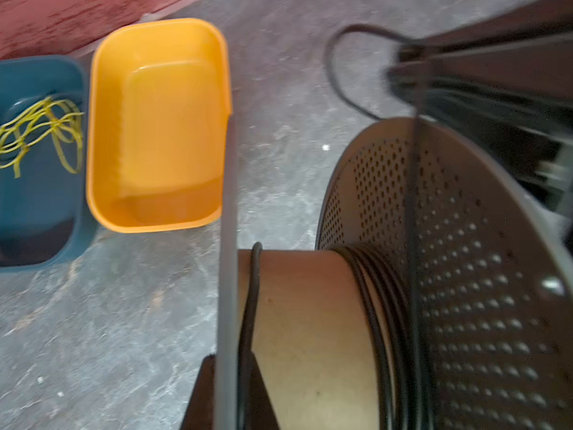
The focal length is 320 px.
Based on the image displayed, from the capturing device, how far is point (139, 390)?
0.347 metres

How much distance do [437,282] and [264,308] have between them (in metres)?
0.058

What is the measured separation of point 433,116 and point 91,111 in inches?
13.53

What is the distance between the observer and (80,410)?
1.100 ft

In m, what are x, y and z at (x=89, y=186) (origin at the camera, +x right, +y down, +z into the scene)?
(-0.214, -0.029, 0.313)

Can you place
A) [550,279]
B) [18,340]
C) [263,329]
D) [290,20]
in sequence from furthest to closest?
[290,20], [18,340], [263,329], [550,279]

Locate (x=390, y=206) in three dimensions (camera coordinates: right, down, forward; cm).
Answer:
(4.1, -0.4, 14.3)

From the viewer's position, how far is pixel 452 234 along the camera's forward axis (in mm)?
112

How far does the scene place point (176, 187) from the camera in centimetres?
38.8

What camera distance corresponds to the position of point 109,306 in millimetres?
357

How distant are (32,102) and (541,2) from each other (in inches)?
20.08

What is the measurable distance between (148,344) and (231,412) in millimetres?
344

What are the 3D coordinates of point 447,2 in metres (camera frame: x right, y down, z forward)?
(0.222, -0.283, 0.481)

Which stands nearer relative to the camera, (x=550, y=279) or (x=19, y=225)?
(x=550, y=279)

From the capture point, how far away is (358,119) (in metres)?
0.434

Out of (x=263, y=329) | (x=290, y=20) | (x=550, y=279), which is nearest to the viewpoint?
(x=550, y=279)

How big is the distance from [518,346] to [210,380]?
7.5cm

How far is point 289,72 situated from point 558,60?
14.63 inches

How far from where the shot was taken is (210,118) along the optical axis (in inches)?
16.04

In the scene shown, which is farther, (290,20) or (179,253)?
(290,20)

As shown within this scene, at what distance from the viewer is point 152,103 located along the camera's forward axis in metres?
0.403

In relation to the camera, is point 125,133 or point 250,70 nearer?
point 125,133

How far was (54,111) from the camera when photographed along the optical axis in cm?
37.4
